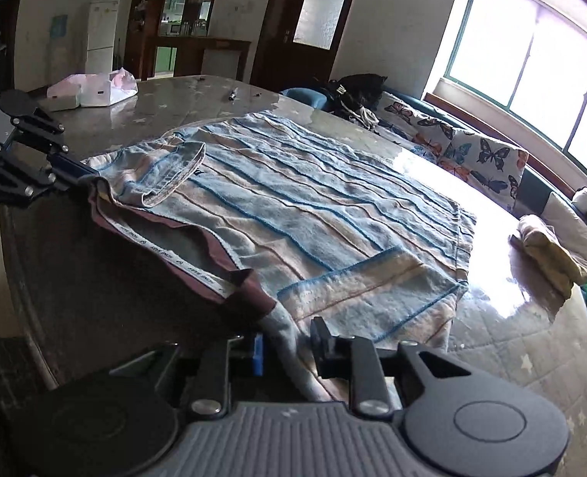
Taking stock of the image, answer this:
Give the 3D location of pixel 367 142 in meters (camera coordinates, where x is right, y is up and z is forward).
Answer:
(0.152, 0.197, 0.551)

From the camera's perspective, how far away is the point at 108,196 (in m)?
0.198

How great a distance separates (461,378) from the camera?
5.9 cm

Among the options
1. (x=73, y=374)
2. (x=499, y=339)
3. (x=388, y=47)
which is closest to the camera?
(x=73, y=374)

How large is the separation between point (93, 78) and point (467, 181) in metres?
1.926

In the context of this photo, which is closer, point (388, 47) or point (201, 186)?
point (201, 186)

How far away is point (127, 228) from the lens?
0.183 meters

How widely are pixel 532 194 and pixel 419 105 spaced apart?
40.26 inches

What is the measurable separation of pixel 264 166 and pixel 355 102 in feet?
5.037

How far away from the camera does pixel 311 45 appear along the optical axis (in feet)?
7.930

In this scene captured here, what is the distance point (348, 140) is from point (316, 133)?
0.225 ft

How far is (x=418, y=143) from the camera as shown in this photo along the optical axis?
1.712 m

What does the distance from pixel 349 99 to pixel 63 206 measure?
173.5 centimetres

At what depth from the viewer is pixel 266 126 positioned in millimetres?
463

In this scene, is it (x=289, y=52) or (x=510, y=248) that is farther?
(x=289, y=52)

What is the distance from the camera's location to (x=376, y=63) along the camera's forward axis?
185.9 cm

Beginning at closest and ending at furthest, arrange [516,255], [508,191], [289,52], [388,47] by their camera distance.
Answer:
[516,255] < [508,191] < [388,47] < [289,52]

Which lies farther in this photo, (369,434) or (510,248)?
(510,248)

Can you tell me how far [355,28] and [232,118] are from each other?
208.5cm

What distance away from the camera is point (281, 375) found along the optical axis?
13.4cm

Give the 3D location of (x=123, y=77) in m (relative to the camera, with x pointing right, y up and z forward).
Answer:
(-0.370, 0.360, 0.471)

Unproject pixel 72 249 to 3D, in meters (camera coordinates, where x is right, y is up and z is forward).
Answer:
(-0.176, -0.006, 0.178)

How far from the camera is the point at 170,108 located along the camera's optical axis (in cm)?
47.2
